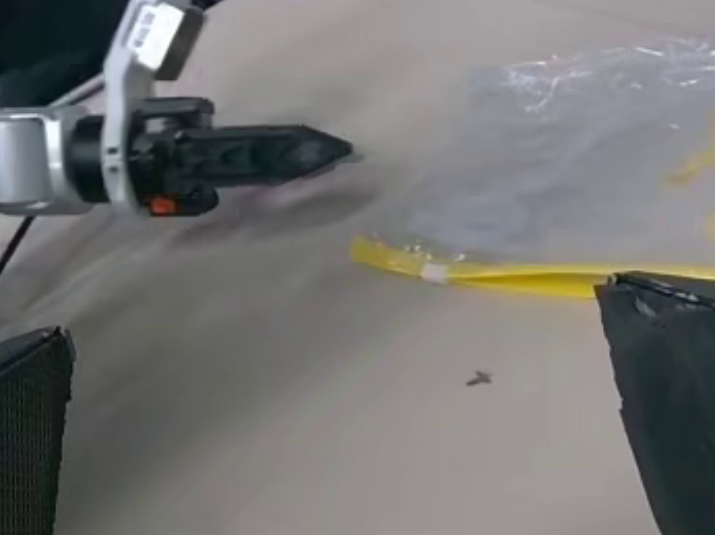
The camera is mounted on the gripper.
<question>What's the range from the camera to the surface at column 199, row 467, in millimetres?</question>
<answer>298 mm.</answer>
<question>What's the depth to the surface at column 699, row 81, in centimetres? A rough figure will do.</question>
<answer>38 cm.</answer>
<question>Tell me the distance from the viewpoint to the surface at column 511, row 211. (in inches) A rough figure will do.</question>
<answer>14 in.</answer>
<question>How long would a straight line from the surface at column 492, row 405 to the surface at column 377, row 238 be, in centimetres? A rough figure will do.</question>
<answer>12 cm.</answer>
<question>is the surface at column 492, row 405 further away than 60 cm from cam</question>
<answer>No.</answer>
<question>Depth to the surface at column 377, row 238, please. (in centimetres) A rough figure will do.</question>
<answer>38 cm.</answer>
